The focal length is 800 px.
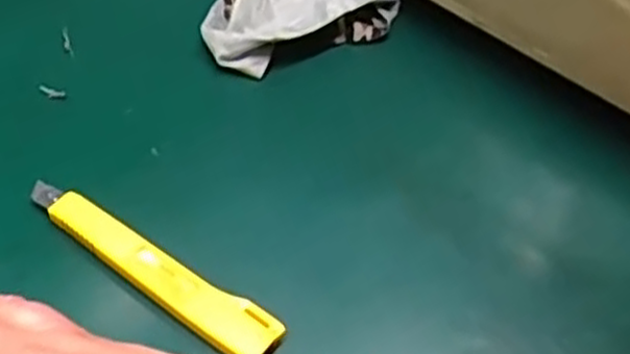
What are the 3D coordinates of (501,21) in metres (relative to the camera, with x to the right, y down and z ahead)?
(0.089, -0.075, 0.395)

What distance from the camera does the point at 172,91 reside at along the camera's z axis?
1.294 ft

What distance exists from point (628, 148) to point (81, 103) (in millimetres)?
258

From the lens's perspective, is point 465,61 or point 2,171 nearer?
point 2,171

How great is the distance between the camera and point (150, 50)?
40.4 centimetres

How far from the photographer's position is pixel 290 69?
0.416 m

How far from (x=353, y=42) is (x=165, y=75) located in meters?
0.102

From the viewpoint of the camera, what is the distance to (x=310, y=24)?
410mm

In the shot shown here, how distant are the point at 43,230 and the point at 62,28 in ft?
0.430

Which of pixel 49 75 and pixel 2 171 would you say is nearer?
pixel 2 171

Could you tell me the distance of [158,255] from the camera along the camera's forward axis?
0.320 meters

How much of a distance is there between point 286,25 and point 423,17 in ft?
0.244

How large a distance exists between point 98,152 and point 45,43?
0.280ft

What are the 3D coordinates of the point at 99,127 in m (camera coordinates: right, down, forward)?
(-0.103, -0.024, 0.377)

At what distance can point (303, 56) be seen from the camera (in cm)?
42.1

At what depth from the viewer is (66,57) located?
0.405m

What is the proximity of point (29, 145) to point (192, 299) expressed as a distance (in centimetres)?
12.3

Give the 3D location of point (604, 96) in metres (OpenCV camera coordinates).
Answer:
(0.132, -0.037, 0.379)

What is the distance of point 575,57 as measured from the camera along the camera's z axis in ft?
1.242

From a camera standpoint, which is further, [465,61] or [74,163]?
[465,61]

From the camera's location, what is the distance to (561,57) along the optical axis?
38.2 centimetres
